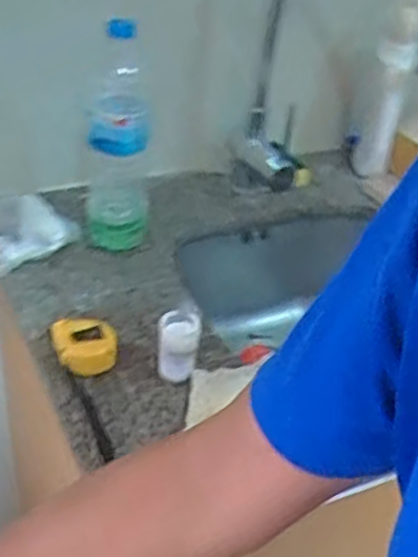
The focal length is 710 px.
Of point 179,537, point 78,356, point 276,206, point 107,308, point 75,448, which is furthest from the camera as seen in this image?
point 276,206

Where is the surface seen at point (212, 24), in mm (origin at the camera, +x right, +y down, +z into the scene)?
(4, -347, 1015)

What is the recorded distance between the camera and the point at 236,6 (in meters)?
1.04

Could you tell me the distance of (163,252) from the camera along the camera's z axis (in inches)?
37.23

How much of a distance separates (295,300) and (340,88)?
337mm

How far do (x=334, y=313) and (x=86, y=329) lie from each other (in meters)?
0.43

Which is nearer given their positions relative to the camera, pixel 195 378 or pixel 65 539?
pixel 65 539

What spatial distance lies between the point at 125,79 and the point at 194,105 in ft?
0.81

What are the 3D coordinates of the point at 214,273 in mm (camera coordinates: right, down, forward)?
(8, -6, 1033)

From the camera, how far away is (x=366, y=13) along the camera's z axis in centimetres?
112.7

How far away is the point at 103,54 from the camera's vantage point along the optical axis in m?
1.01

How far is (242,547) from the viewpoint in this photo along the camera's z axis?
41.1 centimetres

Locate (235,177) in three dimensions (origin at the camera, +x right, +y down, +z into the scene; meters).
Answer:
(0.039, -0.148, 1.067)

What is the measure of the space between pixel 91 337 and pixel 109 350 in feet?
0.07

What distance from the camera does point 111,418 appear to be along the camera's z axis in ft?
2.22

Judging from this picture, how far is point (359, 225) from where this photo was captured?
1136mm

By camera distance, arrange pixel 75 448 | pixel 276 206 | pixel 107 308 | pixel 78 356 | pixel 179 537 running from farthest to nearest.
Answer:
1. pixel 276 206
2. pixel 107 308
3. pixel 78 356
4. pixel 75 448
5. pixel 179 537

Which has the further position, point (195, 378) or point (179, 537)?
point (195, 378)

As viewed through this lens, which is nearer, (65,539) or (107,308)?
(65,539)

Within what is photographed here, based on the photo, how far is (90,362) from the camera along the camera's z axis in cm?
71.5

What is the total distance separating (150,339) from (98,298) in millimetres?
89

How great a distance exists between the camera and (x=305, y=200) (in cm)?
107.0

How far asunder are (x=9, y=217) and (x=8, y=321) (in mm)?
171
